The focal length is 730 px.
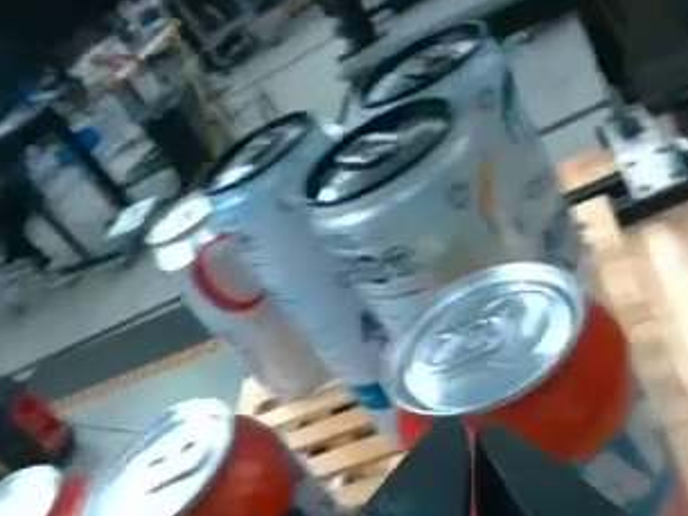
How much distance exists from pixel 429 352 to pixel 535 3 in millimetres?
886

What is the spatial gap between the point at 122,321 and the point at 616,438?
136.84 inches

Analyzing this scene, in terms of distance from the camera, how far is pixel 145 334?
3.20m

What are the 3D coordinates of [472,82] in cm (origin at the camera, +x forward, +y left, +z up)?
(24.9, -4.4, 5.9)

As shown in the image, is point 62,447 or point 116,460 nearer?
point 116,460

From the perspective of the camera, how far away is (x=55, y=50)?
0.612 ft

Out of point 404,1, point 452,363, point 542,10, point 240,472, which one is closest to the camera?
point 452,363

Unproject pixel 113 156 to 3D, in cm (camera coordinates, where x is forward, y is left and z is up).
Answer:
(453.5, 135.7, 59.4)

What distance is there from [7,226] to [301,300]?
14.136ft

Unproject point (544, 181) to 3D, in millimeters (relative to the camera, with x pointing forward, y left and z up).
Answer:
(272, -76, 29)

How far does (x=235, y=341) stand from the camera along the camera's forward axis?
406 mm

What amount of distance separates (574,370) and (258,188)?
0.15 metres

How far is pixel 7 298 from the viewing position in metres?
4.73

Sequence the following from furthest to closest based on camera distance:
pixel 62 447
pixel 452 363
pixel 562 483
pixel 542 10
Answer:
pixel 62 447 > pixel 542 10 > pixel 452 363 > pixel 562 483

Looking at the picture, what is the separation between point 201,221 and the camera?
383 mm

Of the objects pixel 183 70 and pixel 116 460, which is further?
pixel 183 70

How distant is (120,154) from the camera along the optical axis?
4557mm

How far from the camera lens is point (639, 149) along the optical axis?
0.73m

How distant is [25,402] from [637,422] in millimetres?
2852

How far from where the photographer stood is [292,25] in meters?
5.34

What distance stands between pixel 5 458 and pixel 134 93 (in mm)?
2377

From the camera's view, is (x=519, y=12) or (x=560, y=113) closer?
(x=519, y=12)

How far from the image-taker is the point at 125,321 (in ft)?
11.29
